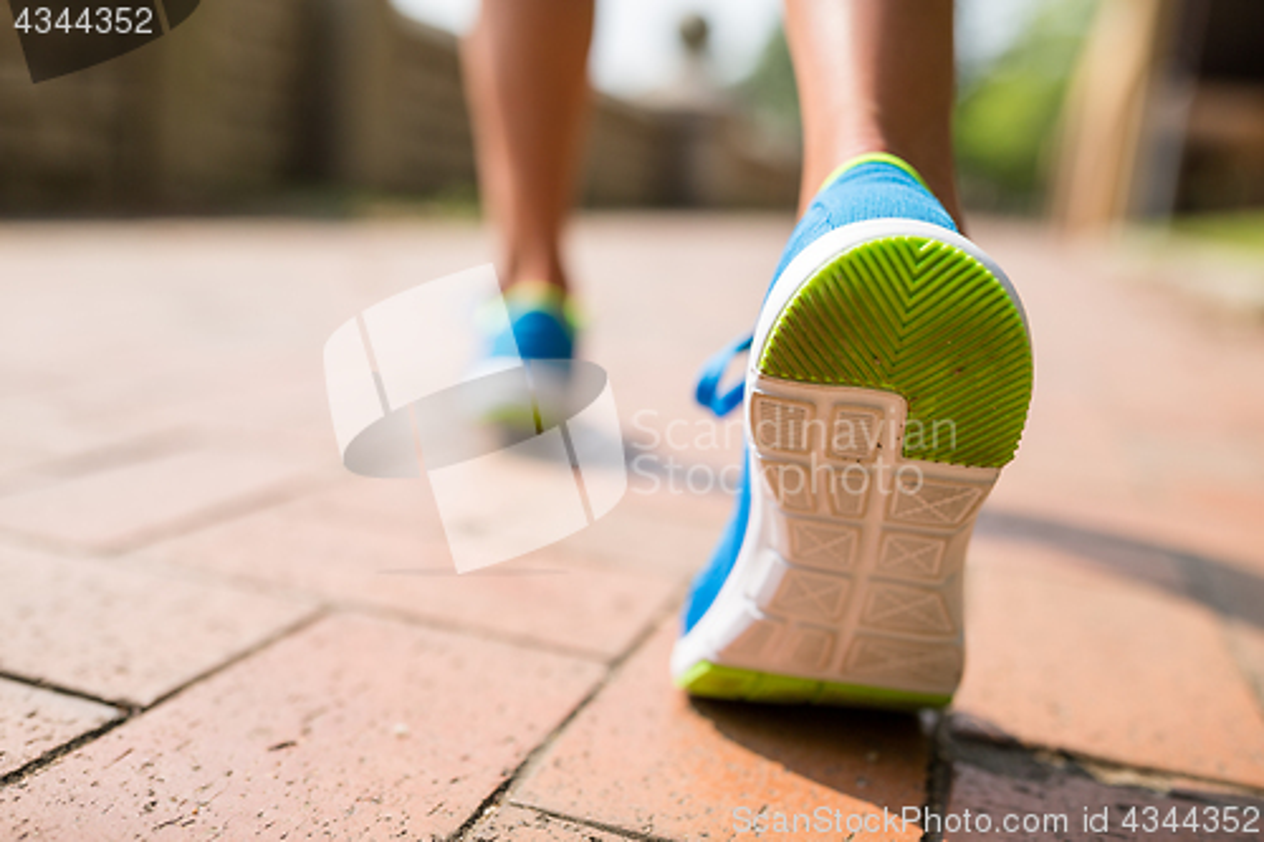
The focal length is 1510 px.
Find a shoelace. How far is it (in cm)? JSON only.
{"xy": [716, 375], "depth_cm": 55.6}
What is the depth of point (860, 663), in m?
0.53
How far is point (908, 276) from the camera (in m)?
0.47
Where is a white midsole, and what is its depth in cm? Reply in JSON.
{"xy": [865, 585], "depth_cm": 51.5}
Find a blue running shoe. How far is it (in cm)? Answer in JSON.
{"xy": [860, 453], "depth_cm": 49.2}
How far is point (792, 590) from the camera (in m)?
0.52
